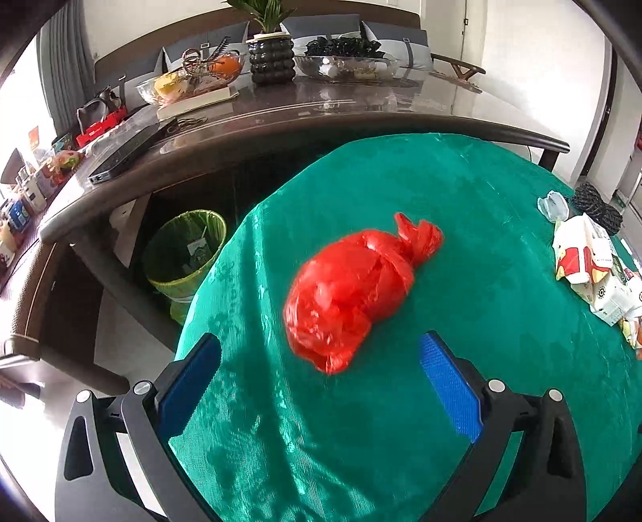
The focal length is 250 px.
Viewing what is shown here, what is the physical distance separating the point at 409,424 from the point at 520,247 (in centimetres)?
17.7

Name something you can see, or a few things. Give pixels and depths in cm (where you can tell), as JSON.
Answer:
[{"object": "green tablecloth", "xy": [462, 209], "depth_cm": 19.1}, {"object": "laptop", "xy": [129, 151], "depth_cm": 23.1}, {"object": "green-lined trash bin", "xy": [185, 249], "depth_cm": 56.9}, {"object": "potted plant", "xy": [272, 56]}, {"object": "long brown table", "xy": [321, 117], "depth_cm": 25.7}, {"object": "knotted red plastic bag", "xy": [353, 289], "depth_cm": 10.6}]

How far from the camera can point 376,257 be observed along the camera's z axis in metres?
0.12

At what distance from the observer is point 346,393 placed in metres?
0.11

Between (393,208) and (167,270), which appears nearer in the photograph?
(393,208)

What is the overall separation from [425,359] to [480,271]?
90 millimetres

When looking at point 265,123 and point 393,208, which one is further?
point 265,123

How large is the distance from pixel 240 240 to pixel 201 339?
0.09 metres

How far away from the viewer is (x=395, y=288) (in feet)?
0.37

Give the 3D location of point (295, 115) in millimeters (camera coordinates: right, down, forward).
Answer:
(-32, -191, 264)

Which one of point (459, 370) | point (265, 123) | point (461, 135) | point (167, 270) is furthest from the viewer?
point (167, 270)

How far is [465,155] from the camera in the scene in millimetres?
256

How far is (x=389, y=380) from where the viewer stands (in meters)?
0.11

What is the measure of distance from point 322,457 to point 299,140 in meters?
0.29

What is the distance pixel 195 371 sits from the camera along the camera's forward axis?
8.2 cm

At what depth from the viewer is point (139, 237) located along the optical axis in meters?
0.45

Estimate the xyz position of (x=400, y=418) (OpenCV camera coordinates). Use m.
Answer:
(0.038, 0.072, 0.098)

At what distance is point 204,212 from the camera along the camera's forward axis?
53.5 centimetres
